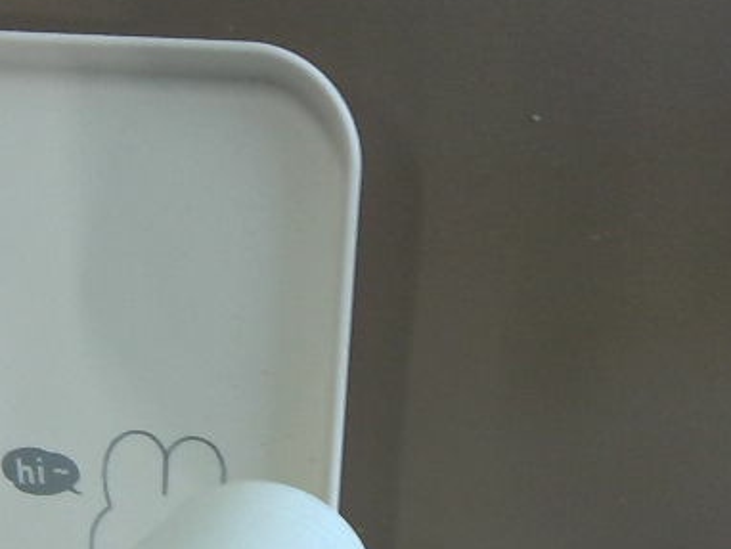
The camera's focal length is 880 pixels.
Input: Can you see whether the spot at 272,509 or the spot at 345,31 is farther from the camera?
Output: the spot at 345,31
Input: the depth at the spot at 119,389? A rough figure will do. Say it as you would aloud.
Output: twenty-eight centimetres
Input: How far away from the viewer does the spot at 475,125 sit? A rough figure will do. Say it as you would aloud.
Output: twenty-six centimetres
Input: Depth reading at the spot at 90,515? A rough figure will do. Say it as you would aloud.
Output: twenty-nine centimetres
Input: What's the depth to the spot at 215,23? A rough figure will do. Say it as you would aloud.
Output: twenty-seven centimetres
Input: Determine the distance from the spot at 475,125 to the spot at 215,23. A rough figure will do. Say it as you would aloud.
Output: eight centimetres
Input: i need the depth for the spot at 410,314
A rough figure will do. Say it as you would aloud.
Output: twenty-seven centimetres
